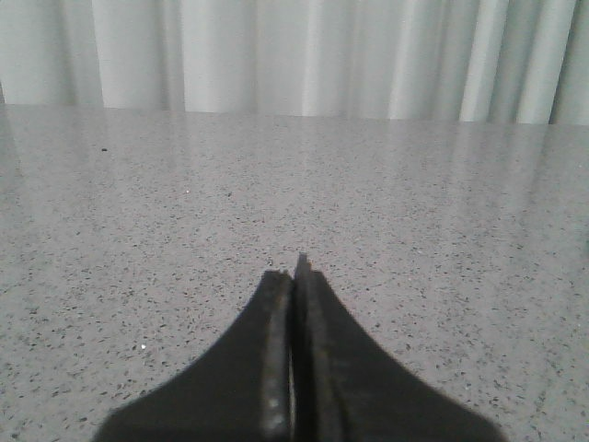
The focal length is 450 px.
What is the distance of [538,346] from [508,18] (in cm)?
55.5

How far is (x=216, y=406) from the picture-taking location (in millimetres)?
61

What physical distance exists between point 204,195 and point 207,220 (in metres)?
0.051

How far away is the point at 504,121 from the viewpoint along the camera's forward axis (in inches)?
27.61

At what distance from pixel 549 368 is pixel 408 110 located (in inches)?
20.59

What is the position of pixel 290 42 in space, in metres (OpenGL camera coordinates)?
(-0.007, 0.231, -0.663)

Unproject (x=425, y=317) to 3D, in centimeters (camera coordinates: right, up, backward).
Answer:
(7.1, -6.4, -24.8)

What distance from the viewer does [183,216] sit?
1.166 feet

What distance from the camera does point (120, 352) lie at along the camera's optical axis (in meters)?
0.217

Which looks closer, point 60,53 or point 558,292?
point 558,292

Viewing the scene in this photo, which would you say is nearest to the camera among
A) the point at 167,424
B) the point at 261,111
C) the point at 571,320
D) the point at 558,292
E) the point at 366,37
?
the point at 167,424

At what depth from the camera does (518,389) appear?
204mm

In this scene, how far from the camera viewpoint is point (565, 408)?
0.194 m

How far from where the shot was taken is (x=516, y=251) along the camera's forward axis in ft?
1.045

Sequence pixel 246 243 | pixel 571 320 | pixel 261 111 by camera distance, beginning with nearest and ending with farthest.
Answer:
pixel 571 320, pixel 246 243, pixel 261 111

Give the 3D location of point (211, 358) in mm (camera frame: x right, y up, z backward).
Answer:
(-14, -26, -75)

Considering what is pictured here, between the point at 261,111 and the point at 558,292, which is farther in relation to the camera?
the point at 261,111

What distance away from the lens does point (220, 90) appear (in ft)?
2.257

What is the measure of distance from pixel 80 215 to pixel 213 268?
135mm

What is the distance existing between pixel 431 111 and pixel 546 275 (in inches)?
17.88

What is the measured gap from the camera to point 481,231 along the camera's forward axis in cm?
34.6

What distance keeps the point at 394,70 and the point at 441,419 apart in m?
0.660

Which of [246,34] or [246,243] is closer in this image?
[246,243]
